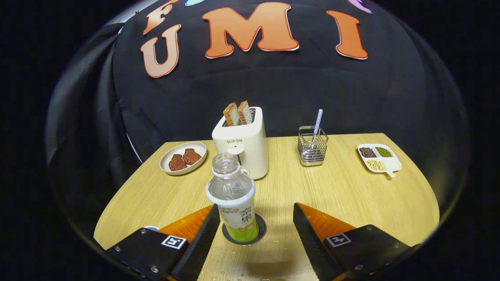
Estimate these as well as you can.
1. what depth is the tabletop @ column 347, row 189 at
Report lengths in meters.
0.30 meters, roughly.
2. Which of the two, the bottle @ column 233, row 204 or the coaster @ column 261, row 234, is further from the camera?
Farther: the coaster
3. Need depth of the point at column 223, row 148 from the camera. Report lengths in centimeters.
Estimated at 35 centimeters.
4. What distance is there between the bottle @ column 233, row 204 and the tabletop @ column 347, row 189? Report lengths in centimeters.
Roughly 32 centimeters in a straight line.
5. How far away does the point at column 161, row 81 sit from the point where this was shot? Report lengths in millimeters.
Around 583 millimeters.
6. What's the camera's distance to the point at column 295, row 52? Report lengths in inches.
Estimated at 16 inches.
